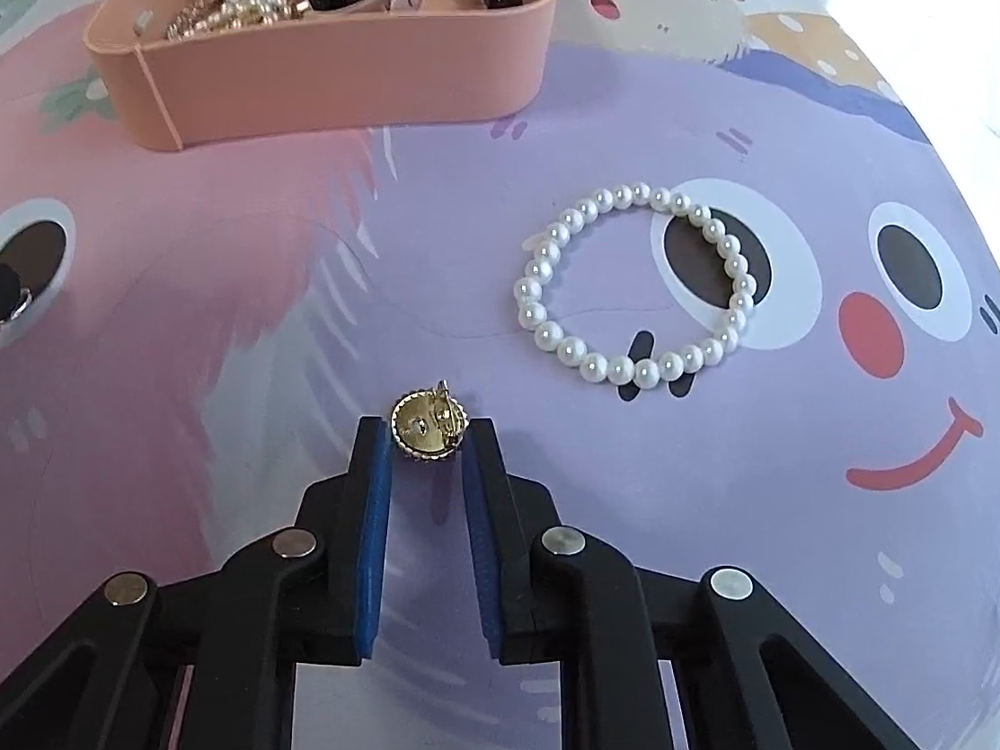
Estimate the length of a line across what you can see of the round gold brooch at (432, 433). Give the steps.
True span ~ 1.8 cm
Edge pixels: (417, 390), (442, 460)
Span in pixels = sqrt((442 - 417)**2 + (460 - 390)**2) = 74 px
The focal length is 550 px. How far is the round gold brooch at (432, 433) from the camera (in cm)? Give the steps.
Depth = focal length * true span / span in pixels = 550 * 1.8 / 74 = 13.4 cm
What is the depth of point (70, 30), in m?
0.26
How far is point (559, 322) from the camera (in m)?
0.15
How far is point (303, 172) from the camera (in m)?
0.18
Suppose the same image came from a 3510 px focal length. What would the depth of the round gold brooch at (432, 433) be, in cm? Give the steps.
Depth = focal length * true span / span in pixels = 3510 * 1.8 / 74 = 85.4 cm
